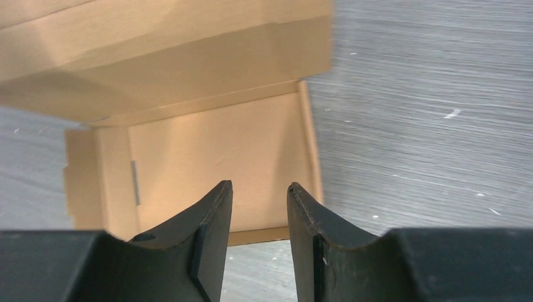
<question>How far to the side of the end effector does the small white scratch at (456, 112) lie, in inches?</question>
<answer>6.7 inches right</answer>
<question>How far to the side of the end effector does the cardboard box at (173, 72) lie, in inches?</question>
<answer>2.3 inches left</answer>
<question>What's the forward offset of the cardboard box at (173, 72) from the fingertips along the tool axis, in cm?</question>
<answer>8.0 centimeters</answer>
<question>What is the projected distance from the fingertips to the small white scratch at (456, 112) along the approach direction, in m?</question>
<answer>0.095 meters</answer>
